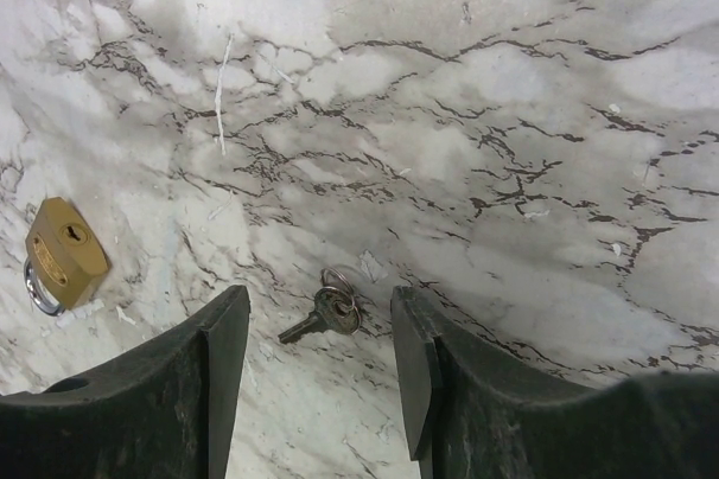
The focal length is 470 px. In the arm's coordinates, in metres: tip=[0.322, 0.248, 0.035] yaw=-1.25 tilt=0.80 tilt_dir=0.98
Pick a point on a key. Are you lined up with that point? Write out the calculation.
Key: pixel (335, 312)
Going straight down, the gripper lands at: (349, 276)
Gap right in the image ≈ -0.005 m
Gap up in the image ≈ -0.015 m
Image right, in the arm's axes = (cos(yaw), sin(yaw)) = (cos(-1.25), sin(-1.25)) = (0.315, -0.949)
Image up, in the arm's axes = (-sin(yaw), cos(yaw)) = (0.949, 0.315)
Move = gap right * image right + gap up * image up = -0.005 * (0.315, -0.949) + (-0.015) * (0.949, 0.315) = (-0.016, 0.000) m
New position = tip + move = (0.322, 0.248) + (-0.016, 0.000) = (0.306, 0.248) m
Length of the move = sqrt((-0.016)^2 + 0.000^2) = 0.016 m
Lined up (within 0.02 m)? 0.016 < 0.02, so yes
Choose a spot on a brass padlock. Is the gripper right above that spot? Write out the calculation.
Brass padlock: pixel (67, 263)
Going straight down, the gripper lands at: (349, 276)
Gap right in the image ≈ -0.152 m
Gap up in the image ≈ -0.018 m (measured parallel to the ground, though from here the point appears above the landing spot)
Image right, in the arm's axes = (cos(yaw), sin(yaw)) = (cos(-1.25), sin(-1.25)) = (0.315, -0.949)
Image up, in the arm's axes = (-sin(yaw), cos(yaw)) = (0.949, 0.315)
Move = gap right * image right + gap up * image up = -0.152 * (0.315, -0.949) + (-0.018) * (0.949, 0.315) = (-0.065, 0.139) m
New position = tip + move = (0.322, 0.248) + (-0.065, 0.139) = (0.257, 0.387) m
Length of the move = sqrt((-0.065)^2 + 0.139^2) = 0.153 m
Lined up (within 0.02 m)? 0.153 >= 0.02, so no
